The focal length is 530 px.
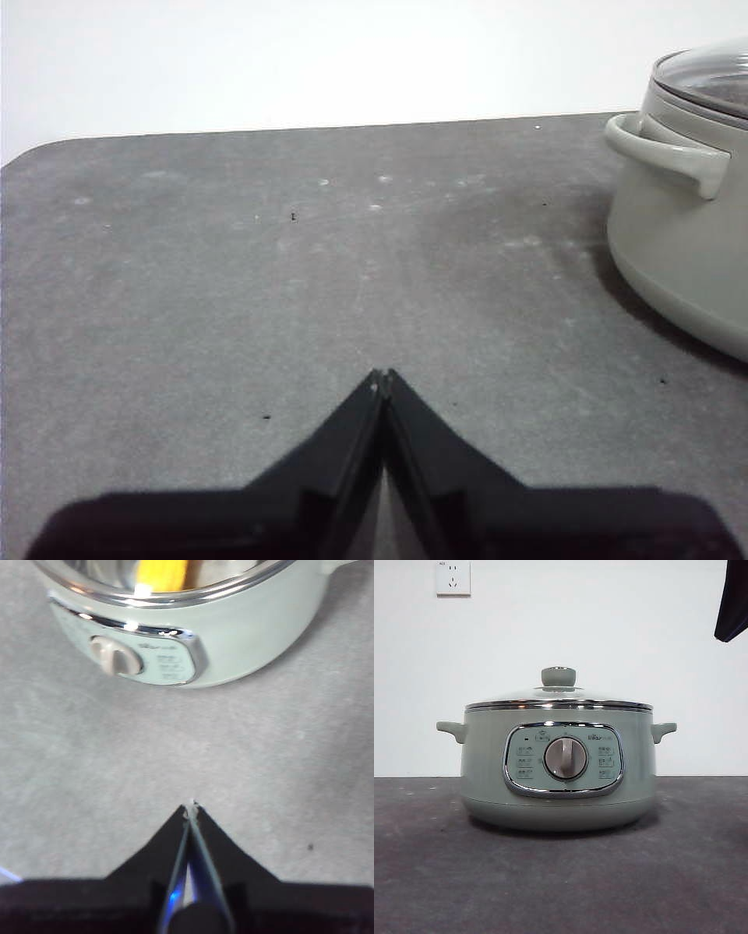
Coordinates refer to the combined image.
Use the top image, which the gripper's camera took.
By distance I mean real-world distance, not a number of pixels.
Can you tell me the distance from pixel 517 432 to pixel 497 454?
0.018 m

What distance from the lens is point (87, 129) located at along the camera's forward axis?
27.56 inches

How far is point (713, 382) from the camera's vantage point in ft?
0.976

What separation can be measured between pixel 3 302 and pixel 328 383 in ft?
0.826

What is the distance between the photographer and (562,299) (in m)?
0.369

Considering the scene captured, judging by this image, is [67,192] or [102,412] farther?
[67,192]

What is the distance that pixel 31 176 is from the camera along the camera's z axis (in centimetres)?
58.9

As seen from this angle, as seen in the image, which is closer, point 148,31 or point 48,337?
point 48,337

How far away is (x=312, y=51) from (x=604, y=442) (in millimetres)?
598

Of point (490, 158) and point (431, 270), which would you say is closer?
point (431, 270)

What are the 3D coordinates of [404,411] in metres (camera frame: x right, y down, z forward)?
(0.004, 0.026, 0.105)

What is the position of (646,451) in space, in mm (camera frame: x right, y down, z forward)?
(129, 83, 260)

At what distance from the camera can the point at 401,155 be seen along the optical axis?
0.625 meters

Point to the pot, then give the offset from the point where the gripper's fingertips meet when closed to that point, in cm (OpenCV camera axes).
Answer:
(680,246), offset (16.3, -4.8, 17.2)

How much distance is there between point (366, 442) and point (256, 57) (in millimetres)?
684

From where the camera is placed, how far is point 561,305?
0.362 meters

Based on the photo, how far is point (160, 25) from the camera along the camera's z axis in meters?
0.650

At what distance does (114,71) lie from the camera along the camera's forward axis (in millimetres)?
669
